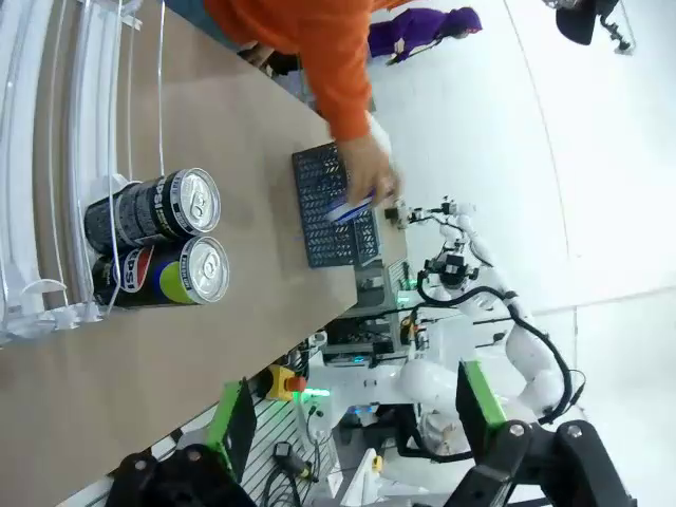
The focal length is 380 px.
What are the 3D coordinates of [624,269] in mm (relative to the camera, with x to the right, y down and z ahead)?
(3186, -43, 3552)

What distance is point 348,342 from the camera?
9.591 ft

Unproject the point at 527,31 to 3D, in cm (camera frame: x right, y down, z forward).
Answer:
(208.0, -277.2, 339.9)

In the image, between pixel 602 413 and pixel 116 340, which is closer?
pixel 116 340

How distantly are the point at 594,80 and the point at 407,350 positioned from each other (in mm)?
3630

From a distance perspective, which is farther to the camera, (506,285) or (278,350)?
(506,285)

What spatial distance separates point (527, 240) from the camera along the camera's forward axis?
3.910 metres

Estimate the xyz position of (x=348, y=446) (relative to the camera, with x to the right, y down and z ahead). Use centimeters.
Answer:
(2.2, 163.5, 336.9)

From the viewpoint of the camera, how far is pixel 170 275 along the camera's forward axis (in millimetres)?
279

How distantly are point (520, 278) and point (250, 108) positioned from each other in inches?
156.61

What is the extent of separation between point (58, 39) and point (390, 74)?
4.395 metres

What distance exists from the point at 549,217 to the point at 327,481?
12.290 feet

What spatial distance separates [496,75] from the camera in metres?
3.649

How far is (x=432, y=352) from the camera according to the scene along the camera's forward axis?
303.8cm

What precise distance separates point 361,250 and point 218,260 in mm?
582

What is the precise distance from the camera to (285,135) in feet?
2.776

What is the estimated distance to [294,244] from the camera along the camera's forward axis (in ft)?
2.698

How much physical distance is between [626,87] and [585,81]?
546 mm

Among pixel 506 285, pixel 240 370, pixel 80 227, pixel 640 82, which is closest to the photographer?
pixel 80 227

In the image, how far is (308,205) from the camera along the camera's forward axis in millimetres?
872

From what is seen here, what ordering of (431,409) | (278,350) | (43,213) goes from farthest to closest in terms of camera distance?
1. (431,409)
2. (278,350)
3. (43,213)

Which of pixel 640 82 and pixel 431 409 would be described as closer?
pixel 431 409

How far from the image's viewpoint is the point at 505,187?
3890 mm
